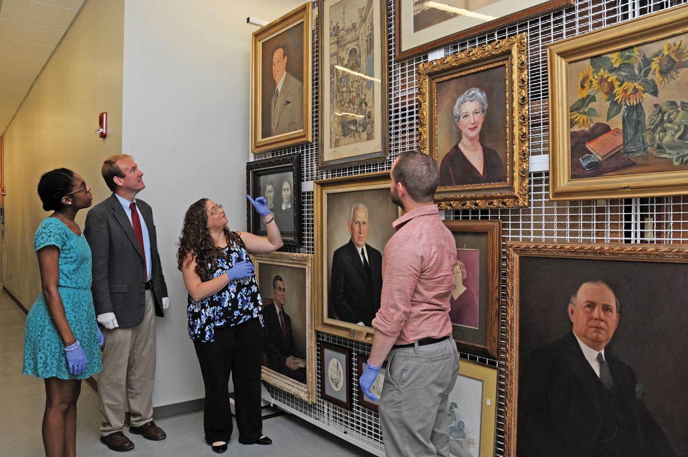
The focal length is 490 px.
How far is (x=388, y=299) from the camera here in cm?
206

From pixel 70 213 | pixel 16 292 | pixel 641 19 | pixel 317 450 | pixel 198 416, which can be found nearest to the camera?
pixel 641 19

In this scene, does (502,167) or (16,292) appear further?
(16,292)

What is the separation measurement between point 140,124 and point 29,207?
229 inches

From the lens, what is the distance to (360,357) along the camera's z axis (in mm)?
3242

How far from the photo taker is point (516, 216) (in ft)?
7.85

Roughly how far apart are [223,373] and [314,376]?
0.67m

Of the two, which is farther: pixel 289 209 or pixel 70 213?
pixel 289 209

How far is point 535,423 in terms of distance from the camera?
7.29ft

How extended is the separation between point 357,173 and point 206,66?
2144 millimetres

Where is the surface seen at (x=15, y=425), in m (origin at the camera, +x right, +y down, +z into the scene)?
(-2.65, 1.59, 3.97)

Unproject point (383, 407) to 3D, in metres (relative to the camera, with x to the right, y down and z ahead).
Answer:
(0.17, 0.77, 2.14)

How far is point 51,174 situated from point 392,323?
85.9 inches

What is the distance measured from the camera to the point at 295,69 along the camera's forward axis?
3.89m

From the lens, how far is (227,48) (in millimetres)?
4691

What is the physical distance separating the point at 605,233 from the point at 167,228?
3447 mm

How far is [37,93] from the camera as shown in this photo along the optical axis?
8062 millimetres

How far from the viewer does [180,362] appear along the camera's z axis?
4.30m

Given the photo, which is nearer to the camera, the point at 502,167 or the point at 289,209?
the point at 502,167

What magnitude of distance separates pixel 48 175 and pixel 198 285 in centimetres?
110

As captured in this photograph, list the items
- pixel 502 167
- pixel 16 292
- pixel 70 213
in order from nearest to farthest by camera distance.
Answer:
pixel 502 167
pixel 70 213
pixel 16 292

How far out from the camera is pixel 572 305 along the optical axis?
2.12m

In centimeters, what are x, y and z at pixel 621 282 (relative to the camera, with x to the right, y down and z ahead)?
(112, 22, 198)
